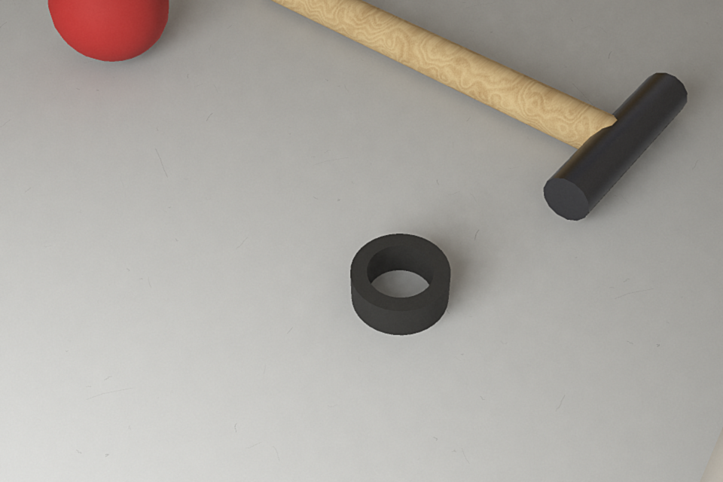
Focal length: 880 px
From the viewpoint of this photo, the hammer located at (520, 99) is 0.496 m away.
From the viewpoint of this photo, pixel (694, 156) is 0.492 m away.
From the viewpoint of this photo, pixel (470, 337) is 0.414 m away.
From the viewpoint of this photo, pixel (364, 251) is 0.425 m away.
From the viewpoint of this photo, pixel (605, 156) is 0.456 m away.
From the viewpoint of this photo, pixel (406, 51) is 0.532 m away.
Pixel (386, 468) is at a depth of 0.371 m.
